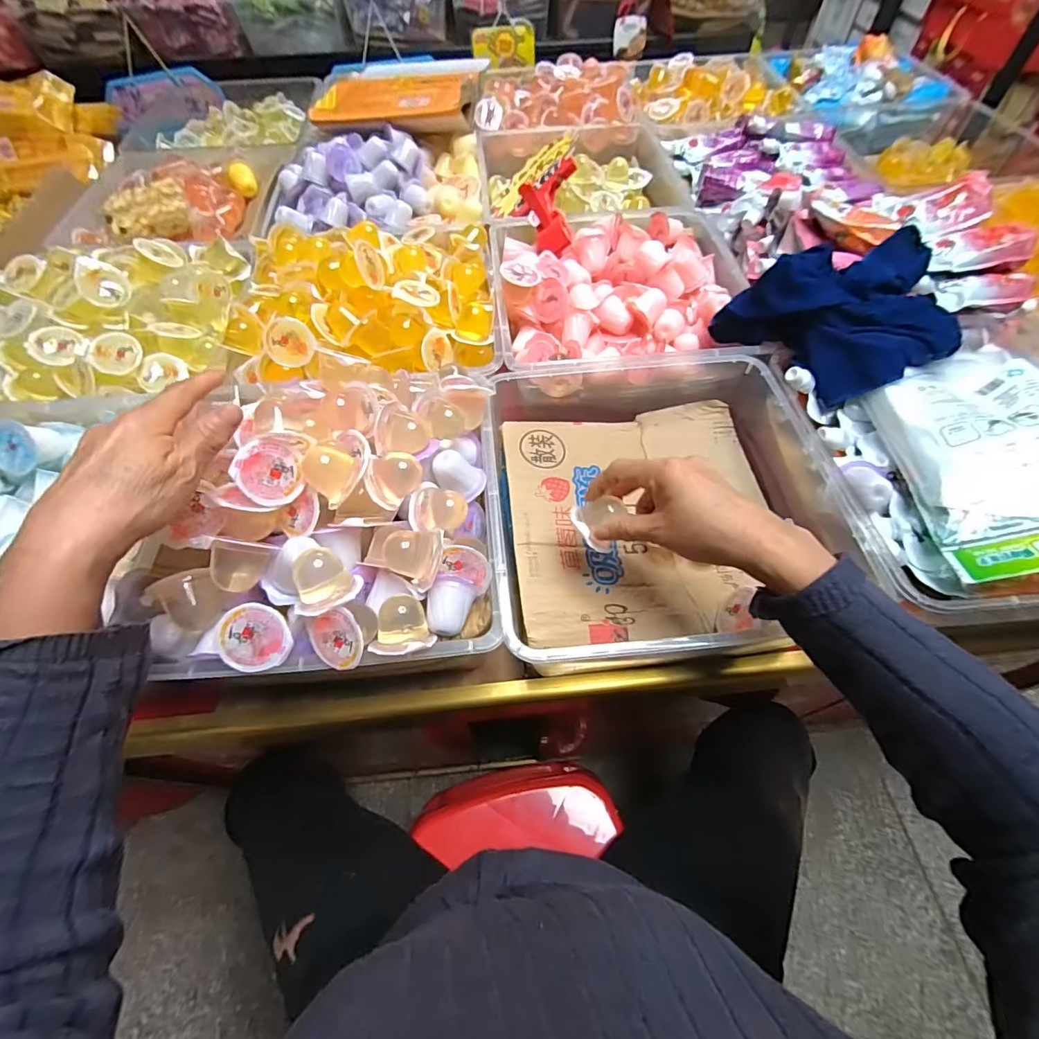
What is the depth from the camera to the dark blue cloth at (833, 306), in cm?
50.3
